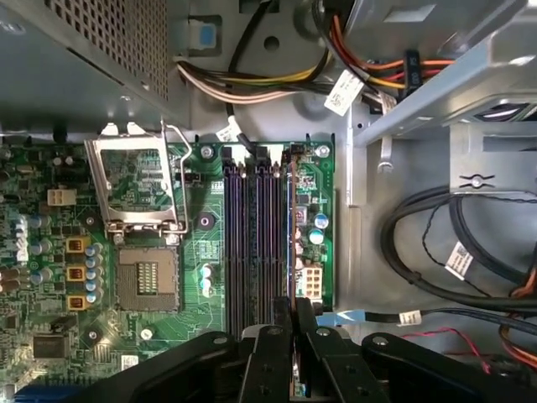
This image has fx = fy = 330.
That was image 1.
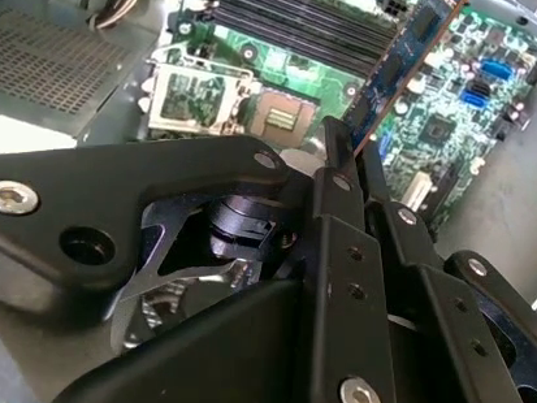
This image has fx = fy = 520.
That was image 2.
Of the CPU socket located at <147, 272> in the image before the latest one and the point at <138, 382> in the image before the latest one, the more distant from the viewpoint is the CPU socket located at <147, 272> in the image before the latest one.
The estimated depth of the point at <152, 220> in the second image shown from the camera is 93 mm.
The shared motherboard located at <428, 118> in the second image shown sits 357 mm from the camera.
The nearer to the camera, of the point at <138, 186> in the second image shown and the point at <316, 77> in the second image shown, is the point at <138, 186> in the second image shown.
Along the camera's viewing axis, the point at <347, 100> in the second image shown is 354 mm out.
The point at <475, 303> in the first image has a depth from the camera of 192 mm.
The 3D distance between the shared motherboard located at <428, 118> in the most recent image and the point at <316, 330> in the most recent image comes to 313 mm.
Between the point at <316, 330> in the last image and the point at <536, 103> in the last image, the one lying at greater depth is the point at <536, 103> in the last image.
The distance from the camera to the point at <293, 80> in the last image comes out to 349 mm.
